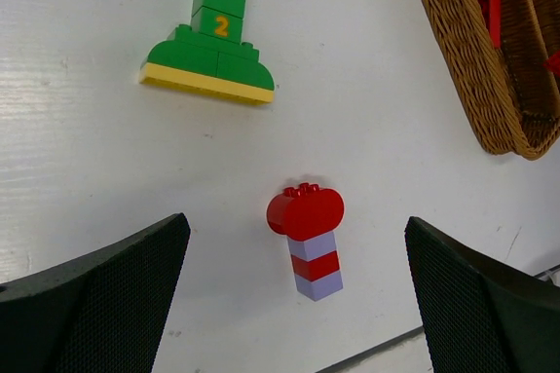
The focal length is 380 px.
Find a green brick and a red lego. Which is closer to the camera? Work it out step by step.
Green brick: at (208, 21), depth ≈ 26.9 cm
Red lego: at (308, 211), depth ≈ 32.0 cm
Comparison: 26.9 < 32.0
Answer: green brick
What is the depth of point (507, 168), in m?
0.527
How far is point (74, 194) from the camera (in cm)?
25.9
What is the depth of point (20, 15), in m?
0.238
